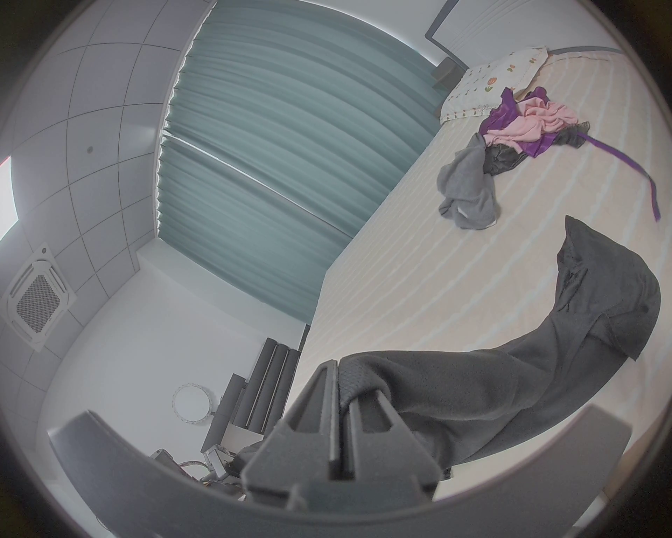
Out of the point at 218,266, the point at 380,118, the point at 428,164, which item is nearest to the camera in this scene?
the point at 428,164

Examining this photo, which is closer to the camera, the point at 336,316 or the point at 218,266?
the point at 336,316

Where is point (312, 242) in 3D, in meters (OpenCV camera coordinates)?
(-0.250, -0.284, 1.933)

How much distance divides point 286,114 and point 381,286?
156.7 cm

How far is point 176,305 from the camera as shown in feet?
6.82

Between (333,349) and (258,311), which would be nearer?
(333,349)

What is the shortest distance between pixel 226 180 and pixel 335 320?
177.4 centimetres

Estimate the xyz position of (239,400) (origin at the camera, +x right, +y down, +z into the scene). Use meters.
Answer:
(-1.097, 1.499, 1.651)

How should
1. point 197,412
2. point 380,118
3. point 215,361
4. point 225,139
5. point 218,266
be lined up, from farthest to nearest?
point 218,266
point 215,361
point 197,412
point 225,139
point 380,118

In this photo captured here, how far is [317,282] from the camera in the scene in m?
2.27

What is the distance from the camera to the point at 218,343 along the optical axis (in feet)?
7.12

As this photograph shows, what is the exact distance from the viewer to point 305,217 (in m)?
1.76

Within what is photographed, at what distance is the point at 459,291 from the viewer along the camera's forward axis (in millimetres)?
345

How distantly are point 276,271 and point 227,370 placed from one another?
1.51 m

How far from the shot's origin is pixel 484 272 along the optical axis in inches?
11.97

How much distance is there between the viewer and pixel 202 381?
1.78 m

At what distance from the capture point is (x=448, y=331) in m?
0.32

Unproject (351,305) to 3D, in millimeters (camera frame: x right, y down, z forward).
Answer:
(73, 164, 803)

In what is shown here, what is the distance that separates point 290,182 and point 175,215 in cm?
179.0

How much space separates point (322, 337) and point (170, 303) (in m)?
2.59

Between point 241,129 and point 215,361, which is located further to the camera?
point 215,361

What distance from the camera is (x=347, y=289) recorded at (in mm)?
961

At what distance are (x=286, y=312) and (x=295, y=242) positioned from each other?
1.29 m
